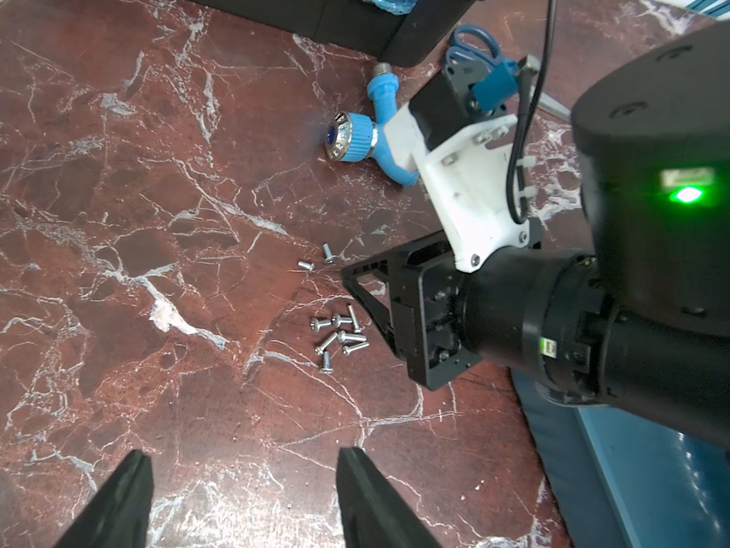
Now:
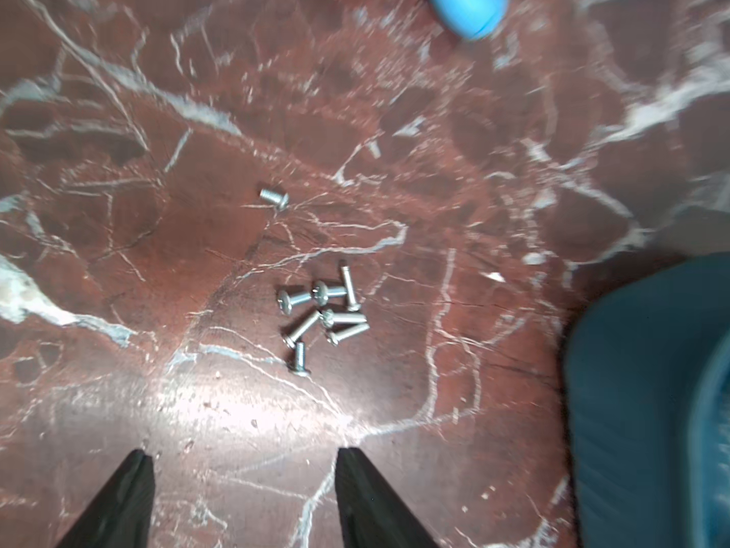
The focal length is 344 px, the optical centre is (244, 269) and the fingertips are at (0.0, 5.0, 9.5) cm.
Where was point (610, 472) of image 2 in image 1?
[564, 476]
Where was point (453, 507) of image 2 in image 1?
[453, 495]
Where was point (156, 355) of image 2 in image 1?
[240, 356]
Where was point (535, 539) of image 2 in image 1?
[532, 537]
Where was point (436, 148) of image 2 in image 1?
[397, 240]
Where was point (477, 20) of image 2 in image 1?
[407, 177]
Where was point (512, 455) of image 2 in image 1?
[493, 454]
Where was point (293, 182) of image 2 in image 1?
[316, 258]
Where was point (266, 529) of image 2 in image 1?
[311, 495]
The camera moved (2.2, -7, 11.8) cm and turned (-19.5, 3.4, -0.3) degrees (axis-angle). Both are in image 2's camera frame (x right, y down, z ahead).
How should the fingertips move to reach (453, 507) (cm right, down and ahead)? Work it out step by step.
Same point in image 1: (453, 495)
Lens distortion: small
Corrected for the turn = (453, 495) rotated by (19.5, -3.4, 0.3) degrees = (399, 350)
Shift in y = 350 - 507 = -157 px
Pixels from centre = 350 - 269 = 81 px
Depth = (focal length · move down - pixels from centre · move ahead) / shift = (344 · (-7) - 81 · 11.8) / (-157) = (-2408 - 955.8) / (-157) = -3363.8 / (-157) = 21.4 cm
Right of the camera ≈ 13.0 cm
Down from the camera ≈ 13.9 cm
From the fingertips = (right, down, depth) - fingertips = (13.0, 13.9, 21.4) - (0.0, 5.0, 9.5) = (13.0, 8.9, 11.9) cm
Would the fingertips close on that exact spot? no
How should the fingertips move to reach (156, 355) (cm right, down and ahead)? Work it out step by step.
Same point in image 1: (240, 356)
Lens distortion: small
Corrected for the turn = (240, 356) rotated by (19.5, -3.4, 0.3) degrees = (220, 237)
Shift in y = 237 - 355 = -118 px
Pixels from centre = 237 - 269 = -32 px
Depth = (focal length · move down - pixels from centre · move ahead) / shift = (344 · (-7) - (-32) · 11.8) / (-118) = (-2408 - (-377.6)) / (-118) = -2030.4 / (-118) = 17.2 cm
Right of the camera ≈ -4.4 cm
Down from the camera ≈ 4.1 cm
From the fingertips = (right, down, depth) - fingertips = (-4.4, 4.1, 17.2) - (0.0, 5.0, 9.5) = (-4.4, -0.9, 7.7) cm
Would the fingertips close on that exact spot? no
